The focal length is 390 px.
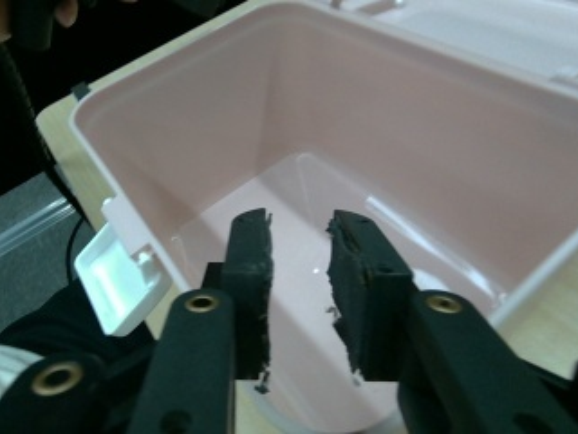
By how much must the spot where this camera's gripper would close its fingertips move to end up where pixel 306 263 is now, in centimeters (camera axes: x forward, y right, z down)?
(15.8, 0.9, 2.5)

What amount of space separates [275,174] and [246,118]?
2.32 inches

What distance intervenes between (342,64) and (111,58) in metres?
1.003

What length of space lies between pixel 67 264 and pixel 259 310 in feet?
3.874

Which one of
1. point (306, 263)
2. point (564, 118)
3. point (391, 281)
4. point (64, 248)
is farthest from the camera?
point (64, 248)

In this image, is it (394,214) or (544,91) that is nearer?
(544,91)

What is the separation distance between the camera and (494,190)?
203mm

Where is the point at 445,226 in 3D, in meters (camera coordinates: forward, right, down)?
(0.255, 0.098, 0.006)

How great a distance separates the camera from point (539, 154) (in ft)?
0.559

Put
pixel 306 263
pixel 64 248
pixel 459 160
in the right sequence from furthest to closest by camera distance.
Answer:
pixel 64 248
pixel 306 263
pixel 459 160

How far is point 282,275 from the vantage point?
0.266m

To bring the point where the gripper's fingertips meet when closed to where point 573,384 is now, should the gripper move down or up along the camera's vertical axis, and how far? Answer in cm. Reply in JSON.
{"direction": "down", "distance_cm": 1.9}

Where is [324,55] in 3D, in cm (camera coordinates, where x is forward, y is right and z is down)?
(25.0, 2.2, -10.2)

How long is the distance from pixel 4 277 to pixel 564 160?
1.327 m

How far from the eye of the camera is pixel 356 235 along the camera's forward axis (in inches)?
3.52

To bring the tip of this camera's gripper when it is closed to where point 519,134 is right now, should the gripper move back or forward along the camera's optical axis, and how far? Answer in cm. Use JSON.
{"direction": "forward", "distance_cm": 6.1}

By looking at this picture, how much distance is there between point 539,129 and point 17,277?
1287 millimetres

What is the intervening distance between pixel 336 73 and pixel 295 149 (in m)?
0.095

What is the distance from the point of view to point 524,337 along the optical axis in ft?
0.730

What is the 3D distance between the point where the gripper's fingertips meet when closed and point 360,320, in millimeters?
39

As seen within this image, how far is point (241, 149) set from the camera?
0.300m

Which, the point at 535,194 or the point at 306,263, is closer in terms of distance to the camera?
the point at 535,194

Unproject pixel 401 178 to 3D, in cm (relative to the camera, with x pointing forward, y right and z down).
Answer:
(26.3, 7.4, -2.6)

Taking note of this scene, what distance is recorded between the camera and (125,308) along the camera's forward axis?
145 mm

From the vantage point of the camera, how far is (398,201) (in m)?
0.282

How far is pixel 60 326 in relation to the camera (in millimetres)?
346
